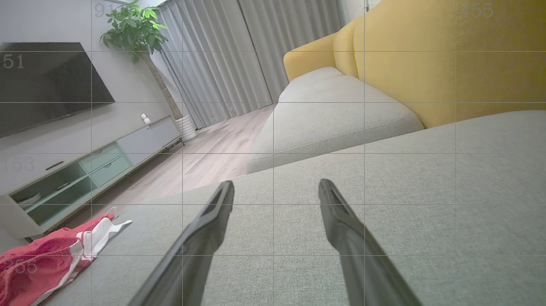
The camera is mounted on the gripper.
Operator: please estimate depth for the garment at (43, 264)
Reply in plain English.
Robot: The z-distance from the camera to the garment at (43, 264) is 0.34m.
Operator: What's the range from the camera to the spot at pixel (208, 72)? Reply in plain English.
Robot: The distance from the camera to the spot at pixel (208, 72) is 3.77m.
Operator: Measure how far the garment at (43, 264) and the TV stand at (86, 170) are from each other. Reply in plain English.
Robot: The vector from the garment at (43, 264) to the TV stand at (86, 170) has a length of 2.01m.
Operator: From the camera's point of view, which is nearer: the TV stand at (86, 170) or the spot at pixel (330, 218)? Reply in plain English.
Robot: Of the TV stand at (86, 170) and the spot at pixel (330, 218), the shallower in depth is the spot at pixel (330, 218).
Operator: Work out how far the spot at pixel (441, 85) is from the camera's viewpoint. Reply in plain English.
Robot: The distance between the lens and the spot at pixel (441, 85) is 0.50m.
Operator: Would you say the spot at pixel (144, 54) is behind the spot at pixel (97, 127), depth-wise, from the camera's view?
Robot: Yep.
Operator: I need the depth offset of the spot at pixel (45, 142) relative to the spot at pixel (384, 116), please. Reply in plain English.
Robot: Subtracting the depth of the spot at pixel (384, 116) from that of the spot at pixel (45, 142) gives 1.28m.
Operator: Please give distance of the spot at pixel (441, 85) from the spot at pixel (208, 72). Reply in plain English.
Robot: The vector from the spot at pixel (441, 85) to the spot at pixel (208, 72) has a length of 3.95m.
